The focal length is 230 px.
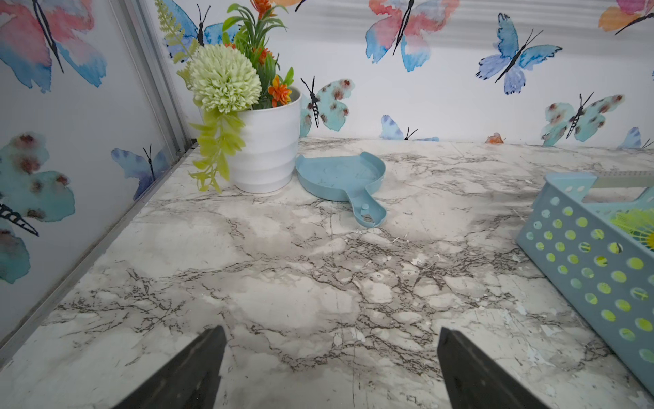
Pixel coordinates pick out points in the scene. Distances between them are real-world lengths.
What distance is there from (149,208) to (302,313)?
0.246 m

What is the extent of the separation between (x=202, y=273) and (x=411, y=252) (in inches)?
8.95

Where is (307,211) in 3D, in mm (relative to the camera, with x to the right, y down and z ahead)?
(-31, 4, 310)

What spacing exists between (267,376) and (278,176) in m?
0.220

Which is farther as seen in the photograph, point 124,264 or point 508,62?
point 508,62

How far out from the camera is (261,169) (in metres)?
0.298

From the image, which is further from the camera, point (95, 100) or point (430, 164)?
point (430, 164)

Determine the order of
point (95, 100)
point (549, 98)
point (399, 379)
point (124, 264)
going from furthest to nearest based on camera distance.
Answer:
point (549, 98) > point (95, 100) > point (124, 264) > point (399, 379)

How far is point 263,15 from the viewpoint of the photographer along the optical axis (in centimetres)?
26.3

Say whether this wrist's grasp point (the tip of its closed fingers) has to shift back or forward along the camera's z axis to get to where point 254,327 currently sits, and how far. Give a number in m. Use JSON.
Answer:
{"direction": "forward", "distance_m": 0.102}

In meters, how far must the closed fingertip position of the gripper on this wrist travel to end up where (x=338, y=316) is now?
0.120

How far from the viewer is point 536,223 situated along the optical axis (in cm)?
25.3

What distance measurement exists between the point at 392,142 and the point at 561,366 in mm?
394

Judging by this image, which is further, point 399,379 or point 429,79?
point 429,79

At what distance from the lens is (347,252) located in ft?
0.858

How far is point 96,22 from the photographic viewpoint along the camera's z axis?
11.92 inches

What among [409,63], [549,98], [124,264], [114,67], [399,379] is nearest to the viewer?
[399,379]

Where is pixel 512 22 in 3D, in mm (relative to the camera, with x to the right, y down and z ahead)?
(305, -292, 384)

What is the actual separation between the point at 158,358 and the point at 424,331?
217mm

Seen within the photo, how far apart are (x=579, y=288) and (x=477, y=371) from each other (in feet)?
0.787

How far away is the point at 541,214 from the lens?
245mm

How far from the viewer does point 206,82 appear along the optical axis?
21.0cm

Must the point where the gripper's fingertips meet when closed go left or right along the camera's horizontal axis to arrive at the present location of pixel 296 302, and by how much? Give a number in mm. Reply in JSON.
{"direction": "left", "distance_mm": 32}

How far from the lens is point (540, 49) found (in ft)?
1.340

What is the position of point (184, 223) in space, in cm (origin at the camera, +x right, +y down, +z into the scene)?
(-17.9, 1.7, 28.3)

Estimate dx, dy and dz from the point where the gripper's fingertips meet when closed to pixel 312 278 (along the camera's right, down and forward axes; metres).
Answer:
(-0.018, 0.017, 0.139)

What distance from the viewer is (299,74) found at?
16.47 inches
